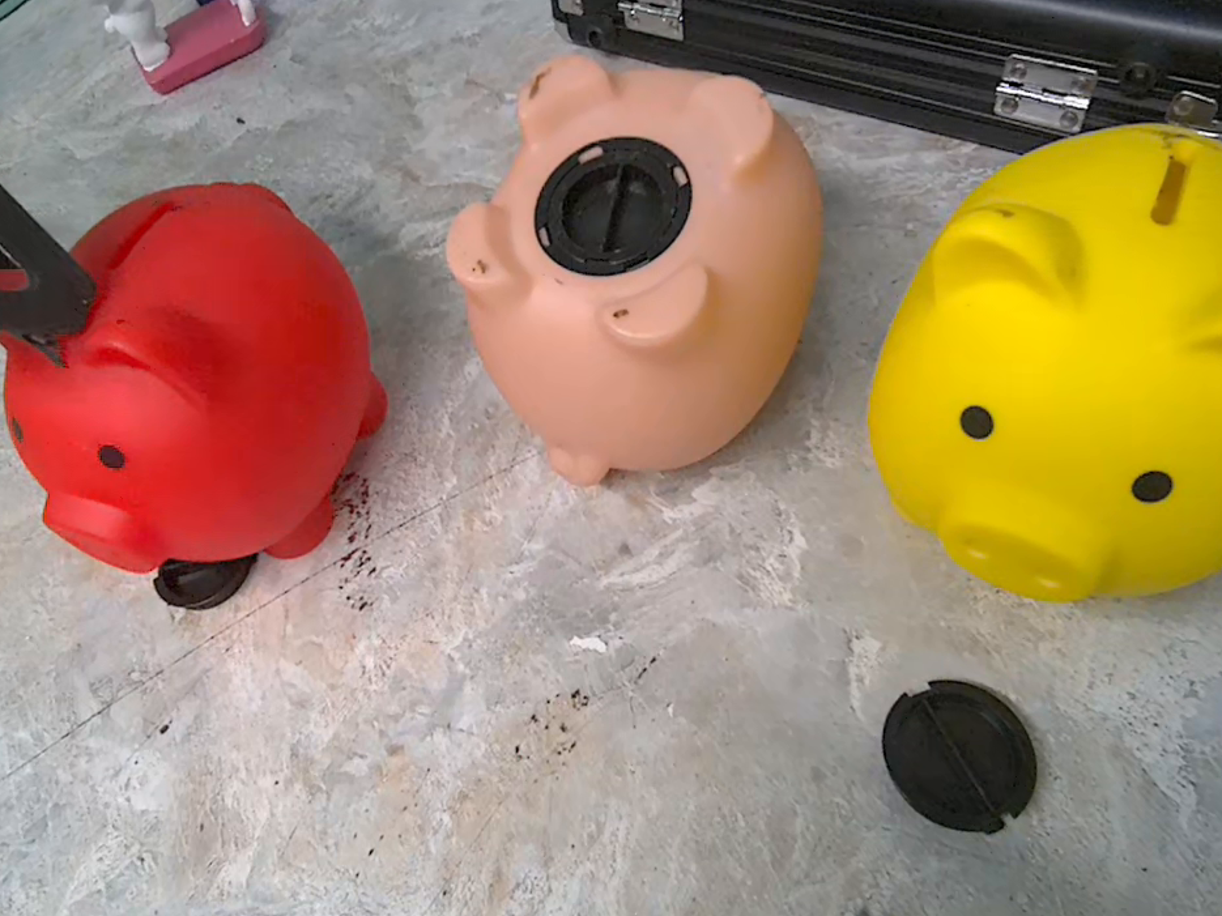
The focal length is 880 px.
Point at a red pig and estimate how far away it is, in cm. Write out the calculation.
Location: (195, 426)
Edge pixels: (90, 554), (309, 229)
Apparent size = √((309 - 90)² + (554 - 229)²) = 392 px
Real size ≈ 11.8 cm
Distance = focal length · real size / apparent size = 880 · 11.8 / 392 = 26.5 cm
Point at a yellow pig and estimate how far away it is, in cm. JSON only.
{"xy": [1127, 356], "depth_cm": 19.0}
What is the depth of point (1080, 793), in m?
0.232
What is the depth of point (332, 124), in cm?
45.7
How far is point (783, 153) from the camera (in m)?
0.244
